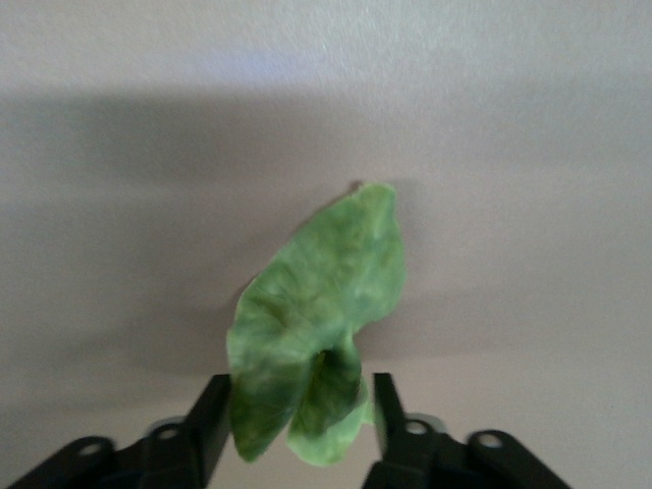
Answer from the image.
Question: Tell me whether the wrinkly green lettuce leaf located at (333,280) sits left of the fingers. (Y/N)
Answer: N.

